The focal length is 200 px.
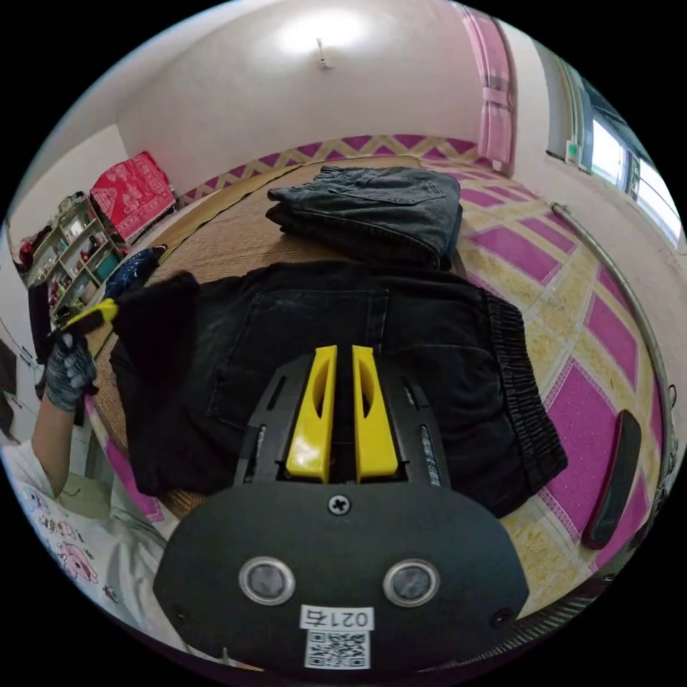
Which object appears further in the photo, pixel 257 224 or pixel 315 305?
pixel 257 224

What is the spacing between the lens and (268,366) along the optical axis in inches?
9.16

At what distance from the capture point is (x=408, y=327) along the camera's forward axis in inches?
9.35

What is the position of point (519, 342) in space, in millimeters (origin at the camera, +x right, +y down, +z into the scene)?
(222, -8, 206)

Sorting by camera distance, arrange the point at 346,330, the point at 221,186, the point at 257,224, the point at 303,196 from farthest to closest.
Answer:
1. the point at 221,186
2. the point at 257,224
3. the point at 303,196
4. the point at 346,330

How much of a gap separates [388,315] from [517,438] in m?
0.203

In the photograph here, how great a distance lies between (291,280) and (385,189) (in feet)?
0.881

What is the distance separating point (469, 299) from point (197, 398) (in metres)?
0.397

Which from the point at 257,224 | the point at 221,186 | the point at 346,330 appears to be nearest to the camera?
the point at 346,330

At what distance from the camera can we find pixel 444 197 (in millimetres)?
297

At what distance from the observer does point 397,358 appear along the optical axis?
21.7 centimetres

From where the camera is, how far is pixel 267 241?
0.466 metres

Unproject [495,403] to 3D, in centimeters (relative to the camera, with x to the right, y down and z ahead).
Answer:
(15.6, 5.7, 17.4)

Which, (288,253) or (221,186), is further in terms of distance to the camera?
(221,186)

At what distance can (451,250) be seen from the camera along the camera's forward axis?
1.007 feet

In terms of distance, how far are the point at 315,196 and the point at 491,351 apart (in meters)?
0.407

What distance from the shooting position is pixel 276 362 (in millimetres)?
234

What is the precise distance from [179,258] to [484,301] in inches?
36.11

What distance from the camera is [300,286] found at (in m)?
0.309

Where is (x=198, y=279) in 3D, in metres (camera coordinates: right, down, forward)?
(-0.385, -0.180, 0.429)

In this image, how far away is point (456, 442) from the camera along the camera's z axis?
0.535 feet

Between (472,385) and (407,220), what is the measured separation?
0.264 meters

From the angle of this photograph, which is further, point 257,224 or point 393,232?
point 257,224
